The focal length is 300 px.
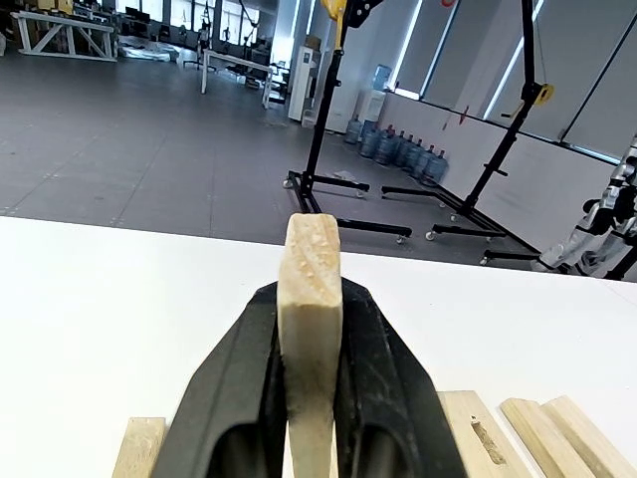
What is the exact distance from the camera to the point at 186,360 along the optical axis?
0.289 meters

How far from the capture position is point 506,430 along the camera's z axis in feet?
1.017

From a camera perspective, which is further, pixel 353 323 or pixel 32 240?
pixel 32 240

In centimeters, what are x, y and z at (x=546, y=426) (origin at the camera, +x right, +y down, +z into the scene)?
(22.7, 16.5, 30.0)

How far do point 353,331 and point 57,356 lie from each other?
12.25 inches

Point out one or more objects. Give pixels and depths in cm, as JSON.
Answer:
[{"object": "wooden leg", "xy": [312, 250], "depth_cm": 7.6}]

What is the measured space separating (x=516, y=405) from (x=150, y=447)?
0.340 meters

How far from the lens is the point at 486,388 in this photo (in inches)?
13.90

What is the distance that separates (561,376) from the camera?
0.404 m

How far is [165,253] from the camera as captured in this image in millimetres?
409

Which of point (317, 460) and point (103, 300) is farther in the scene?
point (103, 300)

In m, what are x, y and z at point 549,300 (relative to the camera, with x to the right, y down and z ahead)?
(0.441, 0.075, 0.578)

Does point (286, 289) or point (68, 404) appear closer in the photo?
point (286, 289)

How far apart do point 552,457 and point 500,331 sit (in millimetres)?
206

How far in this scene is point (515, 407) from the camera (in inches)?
12.39

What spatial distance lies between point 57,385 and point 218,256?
22.7cm

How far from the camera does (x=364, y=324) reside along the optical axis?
0.226ft

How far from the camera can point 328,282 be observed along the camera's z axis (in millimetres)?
66
